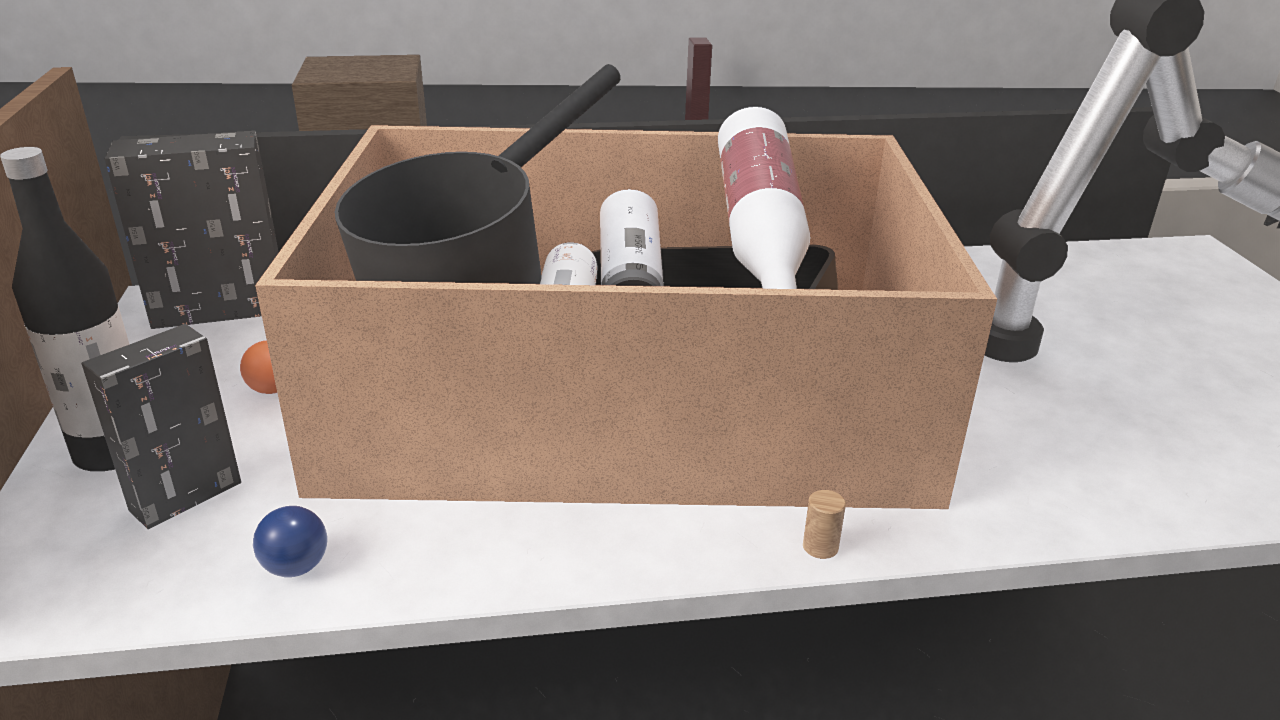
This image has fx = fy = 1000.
How wide should I open the fingers to get around the ball located at column 290, row 541?

5.6 cm

Work out how far the box located at column 164, row 423 is from the camera's viewpoint.

85.5 cm

How far is the ball located at column 290, row 541 to the cylinder located at column 824, row 524?

43.8 cm

Along the viewing direction, how far away is the cylinder located at column 824, row 524?

84.5 cm

